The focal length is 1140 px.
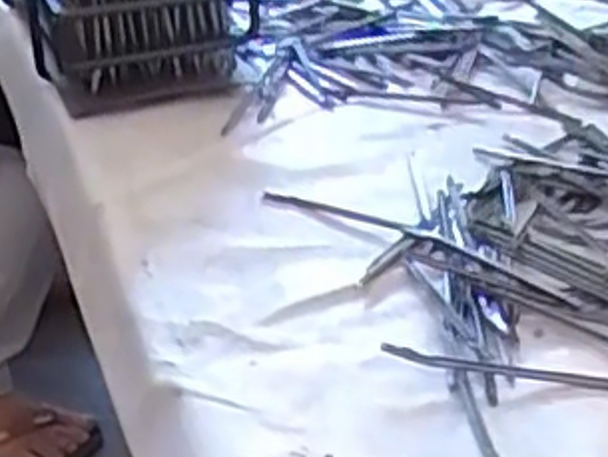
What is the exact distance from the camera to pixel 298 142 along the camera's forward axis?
2.593 feet

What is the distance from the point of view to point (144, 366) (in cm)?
58.7

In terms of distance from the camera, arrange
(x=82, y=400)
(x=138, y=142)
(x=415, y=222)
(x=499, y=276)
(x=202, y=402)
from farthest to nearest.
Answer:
(x=82, y=400) → (x=138, y=142) → (x=415, y=222) → (x=499, y=276) → (x=202, y=402)

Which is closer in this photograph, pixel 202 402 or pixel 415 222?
pixel 202 402

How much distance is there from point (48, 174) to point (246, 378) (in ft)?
1.032

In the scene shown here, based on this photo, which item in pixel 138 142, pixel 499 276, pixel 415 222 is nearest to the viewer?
pixel 499 276

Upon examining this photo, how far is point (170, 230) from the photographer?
0.681 metres

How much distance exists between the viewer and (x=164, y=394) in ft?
1.857

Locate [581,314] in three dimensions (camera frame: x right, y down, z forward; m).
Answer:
(0.145, 0.045, 0.595)

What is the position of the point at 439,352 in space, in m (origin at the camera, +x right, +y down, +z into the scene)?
(0.067, 0.061, 0.567)

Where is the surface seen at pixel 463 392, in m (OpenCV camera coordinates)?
(0.077, 0.079, 0.551)

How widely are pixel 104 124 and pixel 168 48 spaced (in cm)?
7.9

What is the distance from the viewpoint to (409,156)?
30.07 inches

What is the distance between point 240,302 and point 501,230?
15.9cm

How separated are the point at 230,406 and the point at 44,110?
1.336 ft

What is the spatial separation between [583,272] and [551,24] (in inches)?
14.61

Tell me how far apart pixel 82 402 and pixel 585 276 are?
0.781 m

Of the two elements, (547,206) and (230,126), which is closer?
(547,206)

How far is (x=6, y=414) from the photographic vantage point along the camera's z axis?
123.9 cm

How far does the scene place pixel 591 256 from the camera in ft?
2.115

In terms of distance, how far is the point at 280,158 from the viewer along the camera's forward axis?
77.6 centimetres

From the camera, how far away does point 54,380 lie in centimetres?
129.7

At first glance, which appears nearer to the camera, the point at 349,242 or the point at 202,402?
the point at 202,402
